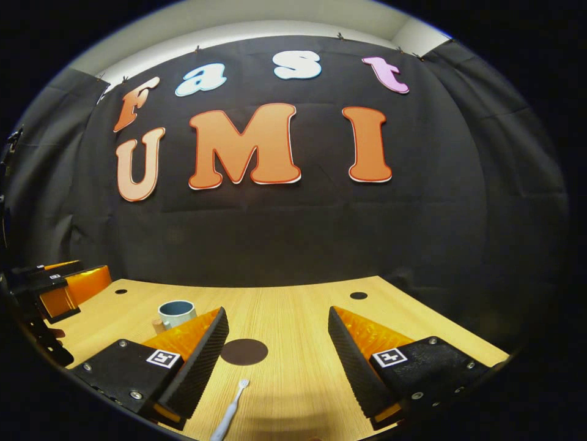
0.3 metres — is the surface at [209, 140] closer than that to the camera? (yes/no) no
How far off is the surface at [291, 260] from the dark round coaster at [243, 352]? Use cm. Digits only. 35.8
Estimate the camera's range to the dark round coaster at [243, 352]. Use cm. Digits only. 27.7
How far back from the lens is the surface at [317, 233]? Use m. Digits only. 0.589
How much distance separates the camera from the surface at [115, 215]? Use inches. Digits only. 20.8
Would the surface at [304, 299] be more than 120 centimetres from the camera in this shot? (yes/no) no
